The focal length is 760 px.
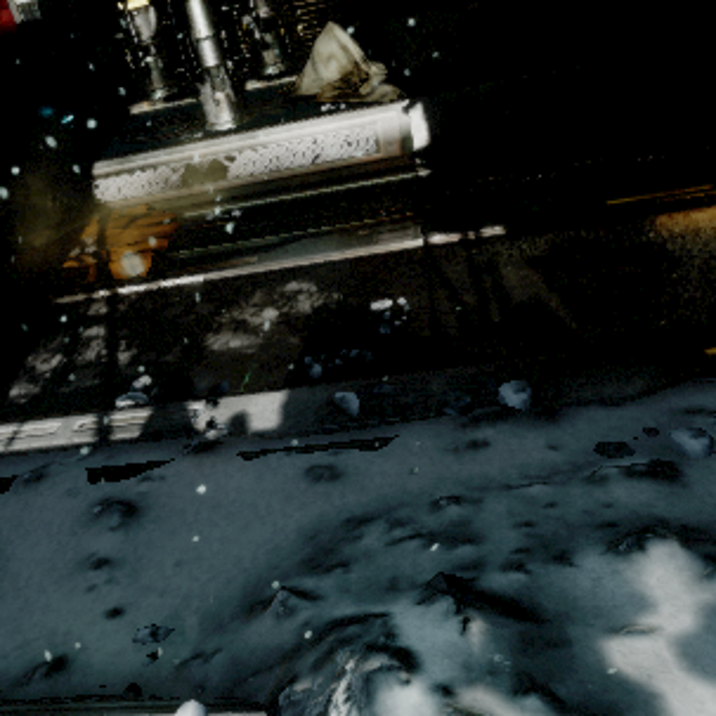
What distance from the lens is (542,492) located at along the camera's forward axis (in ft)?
8.28

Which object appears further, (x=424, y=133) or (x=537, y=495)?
(x=424, y=133)

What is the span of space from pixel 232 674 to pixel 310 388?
5.54ft

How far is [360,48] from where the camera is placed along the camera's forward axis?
707cm

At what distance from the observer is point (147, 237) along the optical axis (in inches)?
221

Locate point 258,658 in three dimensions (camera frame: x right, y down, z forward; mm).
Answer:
(-273, 791, 2025)

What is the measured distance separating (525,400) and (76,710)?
195 centimetres

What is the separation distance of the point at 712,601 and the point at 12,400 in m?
3.56

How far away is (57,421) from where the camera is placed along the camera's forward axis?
12.2ft

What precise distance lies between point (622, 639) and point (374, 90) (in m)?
5.80

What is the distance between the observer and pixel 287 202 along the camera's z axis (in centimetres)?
600

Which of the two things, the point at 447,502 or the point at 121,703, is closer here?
the point at 121,703

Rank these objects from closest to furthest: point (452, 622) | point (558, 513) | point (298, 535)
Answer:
point (452, 622) < point (558, 513) < point (298, 535)

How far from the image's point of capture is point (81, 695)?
2187 mm

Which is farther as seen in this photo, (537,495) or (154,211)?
(154,211)

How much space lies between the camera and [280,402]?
351cm

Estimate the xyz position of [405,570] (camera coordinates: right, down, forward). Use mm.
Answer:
(122, 599, 2198)

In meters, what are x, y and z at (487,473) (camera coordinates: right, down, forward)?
(0.45, 0.41, 2.79)

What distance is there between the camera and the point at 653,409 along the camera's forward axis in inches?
120

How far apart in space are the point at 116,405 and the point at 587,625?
2.66 metres

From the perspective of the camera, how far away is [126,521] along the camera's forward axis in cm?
291

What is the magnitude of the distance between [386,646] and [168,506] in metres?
1.65

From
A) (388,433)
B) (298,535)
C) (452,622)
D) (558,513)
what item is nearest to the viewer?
(452,622)
